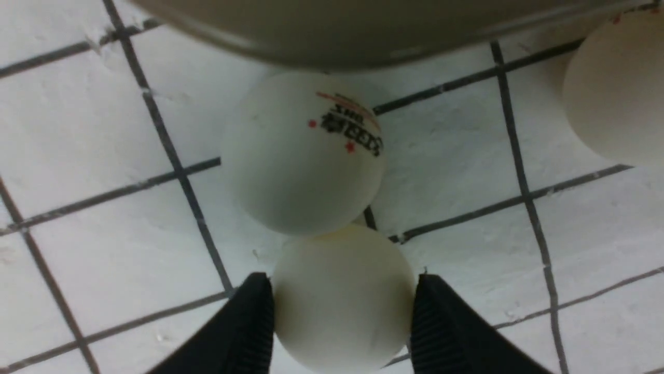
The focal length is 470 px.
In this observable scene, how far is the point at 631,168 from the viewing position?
13.9 centimetres

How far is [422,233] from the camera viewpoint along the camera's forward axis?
13.9 cm

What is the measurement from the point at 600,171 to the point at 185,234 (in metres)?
0.123

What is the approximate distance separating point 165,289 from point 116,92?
0.058 m

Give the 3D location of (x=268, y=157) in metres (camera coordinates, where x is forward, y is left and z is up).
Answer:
(0.097, 0.014, 0.007)

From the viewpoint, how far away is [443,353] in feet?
0.304

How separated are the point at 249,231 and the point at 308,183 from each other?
1.73 inches

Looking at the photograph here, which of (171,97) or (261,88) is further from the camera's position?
(171,97)

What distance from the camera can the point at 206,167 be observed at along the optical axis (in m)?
0.132

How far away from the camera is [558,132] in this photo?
135mm

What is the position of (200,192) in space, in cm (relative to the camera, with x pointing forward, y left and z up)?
(13.3, 3.8, 0.0)

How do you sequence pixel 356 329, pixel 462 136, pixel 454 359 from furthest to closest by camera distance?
pixel 462 136, pixel 356 329, pixel 454 359

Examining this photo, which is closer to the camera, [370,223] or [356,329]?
[356,329]

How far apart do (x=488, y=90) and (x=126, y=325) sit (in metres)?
0.126

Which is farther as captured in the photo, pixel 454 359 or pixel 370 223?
pixel 370 223

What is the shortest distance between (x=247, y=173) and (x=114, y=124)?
2.12 inches

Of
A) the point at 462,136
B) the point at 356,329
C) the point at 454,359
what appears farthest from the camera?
the point at 462,136

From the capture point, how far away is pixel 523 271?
144 millimetres

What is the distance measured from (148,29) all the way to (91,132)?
0.104 feet

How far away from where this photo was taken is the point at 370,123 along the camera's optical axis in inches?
4.10

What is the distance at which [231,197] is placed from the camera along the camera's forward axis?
13.4 centimetres

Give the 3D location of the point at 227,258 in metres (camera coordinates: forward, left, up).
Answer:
(0.138, 0.031, -0.019)

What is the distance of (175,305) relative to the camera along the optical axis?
14.1 centimetres
